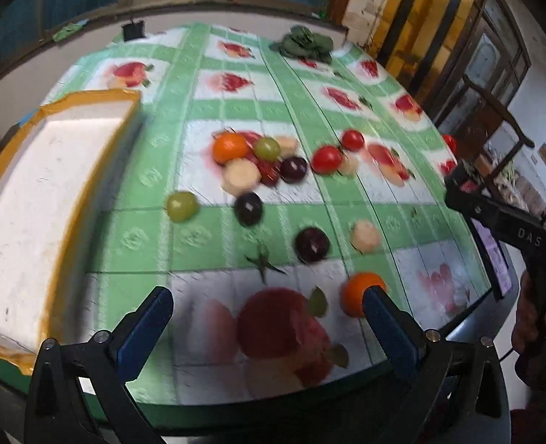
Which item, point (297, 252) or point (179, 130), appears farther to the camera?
point (179, 130)

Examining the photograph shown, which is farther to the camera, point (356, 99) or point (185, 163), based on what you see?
point (356, 99)

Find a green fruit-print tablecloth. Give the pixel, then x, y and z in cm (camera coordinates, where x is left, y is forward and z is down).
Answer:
(315, 209), at (-4.0, 21.0, -1.2)

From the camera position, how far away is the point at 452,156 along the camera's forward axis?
344mm

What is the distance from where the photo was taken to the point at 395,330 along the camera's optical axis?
7.0cm

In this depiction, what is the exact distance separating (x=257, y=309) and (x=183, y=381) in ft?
0.243

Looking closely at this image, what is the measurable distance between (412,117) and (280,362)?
0.542 metres

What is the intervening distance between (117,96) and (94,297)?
8.85 inches

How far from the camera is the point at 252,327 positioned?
142 mm

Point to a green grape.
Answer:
(267, 149)

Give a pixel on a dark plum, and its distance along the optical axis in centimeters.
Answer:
[294, 169], 20.5 centimeters

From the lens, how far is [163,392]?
102 millimetres

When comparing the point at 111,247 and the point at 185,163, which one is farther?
the point at 185,163

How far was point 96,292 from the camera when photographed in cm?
12.3

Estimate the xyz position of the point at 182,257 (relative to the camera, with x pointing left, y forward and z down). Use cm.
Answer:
(6.7, 15.8, 2.7)

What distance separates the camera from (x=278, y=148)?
220mm

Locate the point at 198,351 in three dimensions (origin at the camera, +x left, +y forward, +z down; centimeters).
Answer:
(4.9, 12.5, 8.6)

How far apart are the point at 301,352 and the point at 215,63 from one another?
492mm

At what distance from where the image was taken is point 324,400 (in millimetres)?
119

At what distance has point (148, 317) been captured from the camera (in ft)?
0.253
